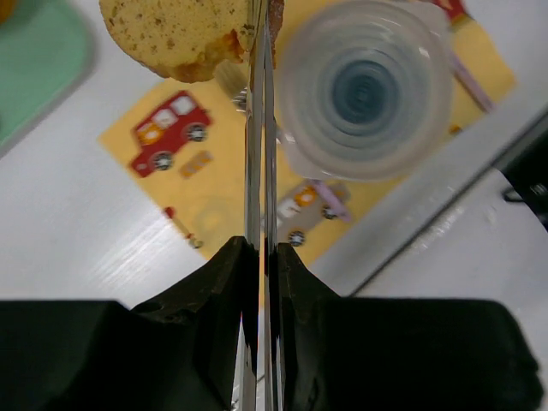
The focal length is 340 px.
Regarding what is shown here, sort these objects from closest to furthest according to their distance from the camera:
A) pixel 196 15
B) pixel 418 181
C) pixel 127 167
pixel 196 15 < pixel 127 167 < pixel 418 181

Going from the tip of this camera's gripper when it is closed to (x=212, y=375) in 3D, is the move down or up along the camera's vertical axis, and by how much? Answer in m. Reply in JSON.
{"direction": "down", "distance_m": 0.018}

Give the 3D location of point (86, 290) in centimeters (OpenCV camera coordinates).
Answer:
(-20.5, 9.0, 36.5)

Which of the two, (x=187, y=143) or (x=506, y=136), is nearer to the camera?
(x=187, y=143)

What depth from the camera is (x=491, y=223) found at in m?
0.387

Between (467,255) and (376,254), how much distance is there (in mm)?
109

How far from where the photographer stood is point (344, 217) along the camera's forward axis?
376 mm

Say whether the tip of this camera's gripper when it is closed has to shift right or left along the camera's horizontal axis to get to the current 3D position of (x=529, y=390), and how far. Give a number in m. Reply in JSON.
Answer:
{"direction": "right", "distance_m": 0.028}

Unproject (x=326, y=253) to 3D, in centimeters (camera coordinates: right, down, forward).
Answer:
(5.9, 5.0, 38.0)

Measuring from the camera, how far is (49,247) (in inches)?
14.09

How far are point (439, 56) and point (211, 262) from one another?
1.161 feet

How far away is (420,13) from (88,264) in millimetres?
437

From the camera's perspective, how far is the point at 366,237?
38.2 cm

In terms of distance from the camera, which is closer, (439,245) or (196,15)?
(196,15)

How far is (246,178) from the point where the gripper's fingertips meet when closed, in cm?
21.8

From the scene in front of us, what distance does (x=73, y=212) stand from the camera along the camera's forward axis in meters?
0.356

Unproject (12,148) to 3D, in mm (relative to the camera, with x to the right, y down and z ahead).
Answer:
(-272, -63, 346)

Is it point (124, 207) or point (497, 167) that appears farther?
point (497, 167)

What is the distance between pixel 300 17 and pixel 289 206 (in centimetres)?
20.0

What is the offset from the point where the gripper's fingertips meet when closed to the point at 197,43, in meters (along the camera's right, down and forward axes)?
(-0.034, -0.103, 0.026)

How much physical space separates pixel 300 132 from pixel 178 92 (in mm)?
135

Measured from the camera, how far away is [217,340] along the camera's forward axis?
0.250 ft

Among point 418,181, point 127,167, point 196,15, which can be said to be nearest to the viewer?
point 196,15

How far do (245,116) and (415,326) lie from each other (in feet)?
1.124

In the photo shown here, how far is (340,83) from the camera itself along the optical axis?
0.355 metres

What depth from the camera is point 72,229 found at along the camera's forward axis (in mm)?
358

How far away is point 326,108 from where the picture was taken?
0.357m
